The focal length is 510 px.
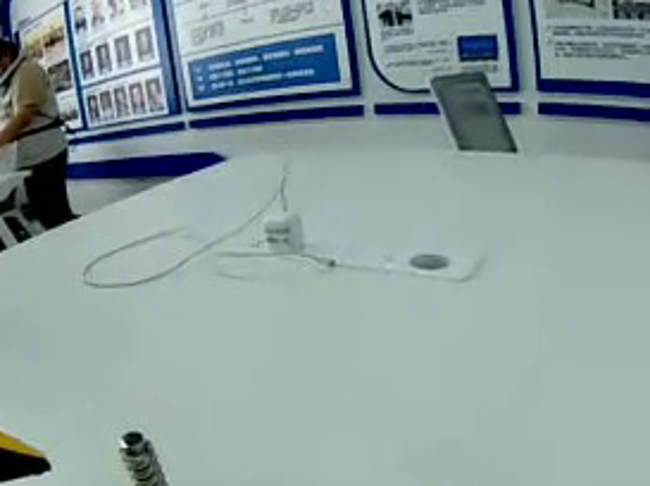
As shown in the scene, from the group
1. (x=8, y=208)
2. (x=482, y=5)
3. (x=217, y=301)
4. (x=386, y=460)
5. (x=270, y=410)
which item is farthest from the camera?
(x=8, y=208)

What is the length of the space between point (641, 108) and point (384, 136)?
1.209 metres

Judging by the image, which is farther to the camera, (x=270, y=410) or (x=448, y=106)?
(x=448, y=106)

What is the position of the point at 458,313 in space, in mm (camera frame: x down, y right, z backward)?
(56, 108, -391)

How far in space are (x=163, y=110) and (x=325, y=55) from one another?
1.264 metres

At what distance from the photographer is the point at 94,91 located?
3.342m

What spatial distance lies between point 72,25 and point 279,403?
388.6 centimetres

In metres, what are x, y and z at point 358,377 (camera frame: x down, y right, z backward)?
(0.089, 0.023, -0.325)

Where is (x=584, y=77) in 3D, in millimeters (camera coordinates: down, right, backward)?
(-683, 1066, -1779)

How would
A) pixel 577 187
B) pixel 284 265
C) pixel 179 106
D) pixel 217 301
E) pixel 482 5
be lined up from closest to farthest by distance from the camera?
pixel 217 301 < pixel 284 265 < pixel 577 187 < pixel 482 5 < pixel 179 106

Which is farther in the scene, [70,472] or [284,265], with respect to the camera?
[284,265]

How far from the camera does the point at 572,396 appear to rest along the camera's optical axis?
27.3 cm

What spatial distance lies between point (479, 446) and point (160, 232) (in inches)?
22.56

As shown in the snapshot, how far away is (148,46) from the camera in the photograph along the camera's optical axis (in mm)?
2907

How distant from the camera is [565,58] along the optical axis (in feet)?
5.873

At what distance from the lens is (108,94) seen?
128.79 inches

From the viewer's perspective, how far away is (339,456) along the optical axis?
0.255 meters

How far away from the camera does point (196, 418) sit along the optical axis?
297 millimetres

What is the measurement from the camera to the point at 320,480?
0.239m

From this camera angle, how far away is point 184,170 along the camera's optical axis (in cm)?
316.2

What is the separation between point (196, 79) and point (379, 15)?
1232mm

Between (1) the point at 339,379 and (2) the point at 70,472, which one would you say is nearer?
(2) the point at 70,472

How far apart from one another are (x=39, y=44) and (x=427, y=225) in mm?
4202
